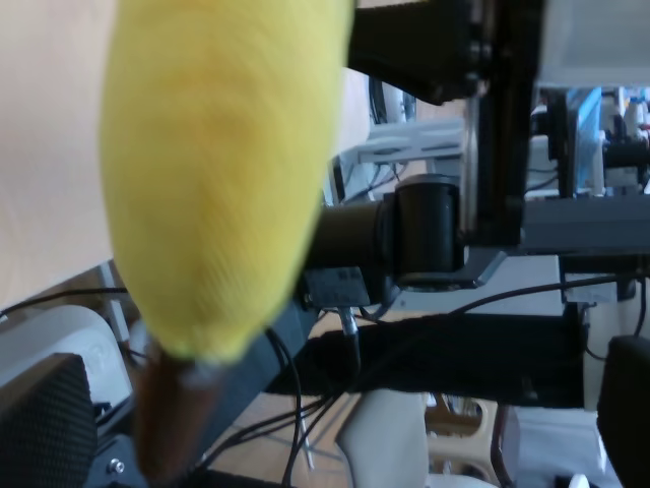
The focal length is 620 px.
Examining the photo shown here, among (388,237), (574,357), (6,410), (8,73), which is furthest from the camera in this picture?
(574,357)

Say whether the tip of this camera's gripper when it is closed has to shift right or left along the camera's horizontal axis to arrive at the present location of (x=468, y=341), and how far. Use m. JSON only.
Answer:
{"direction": "right", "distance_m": 0.201}

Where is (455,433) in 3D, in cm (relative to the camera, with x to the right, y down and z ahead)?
(42.5, 62.8, 207.8)

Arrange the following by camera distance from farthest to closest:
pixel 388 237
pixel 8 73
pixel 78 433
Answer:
pixel 388 237 → pixel 8 73 → pixel 78 433

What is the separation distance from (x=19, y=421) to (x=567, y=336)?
0.832 metres

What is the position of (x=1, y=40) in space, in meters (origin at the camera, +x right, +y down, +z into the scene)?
(-0.202, -0.127, 0.385)

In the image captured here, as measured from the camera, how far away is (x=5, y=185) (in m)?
0.386

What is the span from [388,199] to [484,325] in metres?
0.437

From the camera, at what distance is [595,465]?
7.219ft

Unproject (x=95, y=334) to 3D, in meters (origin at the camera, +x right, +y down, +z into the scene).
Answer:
(-0.240, 0.093, 0.645)

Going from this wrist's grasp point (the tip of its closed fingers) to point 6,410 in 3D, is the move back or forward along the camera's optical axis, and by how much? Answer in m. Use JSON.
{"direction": "back", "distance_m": 0.027}

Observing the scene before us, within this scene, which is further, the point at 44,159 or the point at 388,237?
the point at 388,237

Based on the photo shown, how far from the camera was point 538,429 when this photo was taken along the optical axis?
229.8cm

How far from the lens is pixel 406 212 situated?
49.0 centimetres

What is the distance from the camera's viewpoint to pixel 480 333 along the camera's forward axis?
89.3 cm

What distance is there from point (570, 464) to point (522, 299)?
70.41 inches

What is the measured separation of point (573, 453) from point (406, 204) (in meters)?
2.079

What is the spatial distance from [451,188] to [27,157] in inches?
11.75

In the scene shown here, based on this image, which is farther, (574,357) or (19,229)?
(574,357)

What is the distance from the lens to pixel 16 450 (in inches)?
3.67

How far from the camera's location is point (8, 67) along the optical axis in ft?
1.275

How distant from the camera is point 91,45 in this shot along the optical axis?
1.461 feet

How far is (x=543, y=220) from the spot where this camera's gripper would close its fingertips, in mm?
378

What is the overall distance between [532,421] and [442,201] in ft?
6.785

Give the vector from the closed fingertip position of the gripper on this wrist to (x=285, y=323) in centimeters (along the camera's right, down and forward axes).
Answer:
(-4.7, 5.2, 51.2)

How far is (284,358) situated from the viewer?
64.6 centimetres

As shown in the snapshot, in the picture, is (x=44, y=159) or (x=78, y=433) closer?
(x=78, y=433)
